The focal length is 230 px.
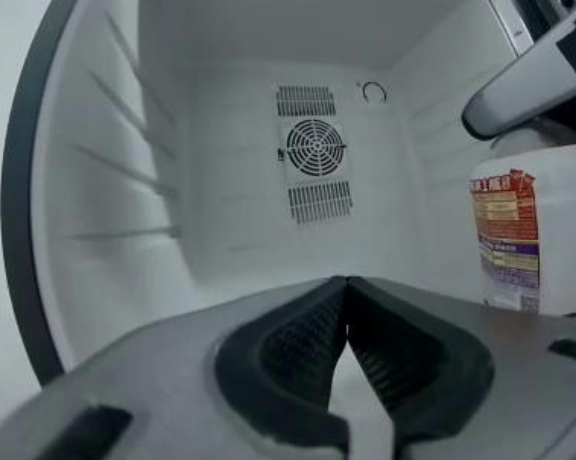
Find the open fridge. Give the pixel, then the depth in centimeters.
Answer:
(239, 22), 18.1 centimeters

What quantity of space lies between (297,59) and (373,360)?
317mm

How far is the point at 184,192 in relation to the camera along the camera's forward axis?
0.244 meters

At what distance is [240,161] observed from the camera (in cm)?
25.3

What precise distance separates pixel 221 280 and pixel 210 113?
7.23 inches

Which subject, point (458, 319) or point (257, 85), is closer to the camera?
point (458, 319)

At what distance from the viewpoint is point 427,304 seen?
7.8cm

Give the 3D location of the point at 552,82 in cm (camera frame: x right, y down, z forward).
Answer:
(10.1, -5.1, 3.9)

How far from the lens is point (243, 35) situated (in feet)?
0.656

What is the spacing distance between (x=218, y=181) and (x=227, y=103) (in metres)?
0.091

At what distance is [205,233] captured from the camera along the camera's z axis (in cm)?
25.1

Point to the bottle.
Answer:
[543,228]

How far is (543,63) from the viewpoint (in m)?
0.038

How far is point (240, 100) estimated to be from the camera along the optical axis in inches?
9.64

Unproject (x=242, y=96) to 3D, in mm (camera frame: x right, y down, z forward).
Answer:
(-61, -153, 245)

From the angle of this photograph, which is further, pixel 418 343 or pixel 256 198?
pixel 256 198

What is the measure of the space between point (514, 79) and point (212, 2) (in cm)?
25.6

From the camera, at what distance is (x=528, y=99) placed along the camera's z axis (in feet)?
0.165
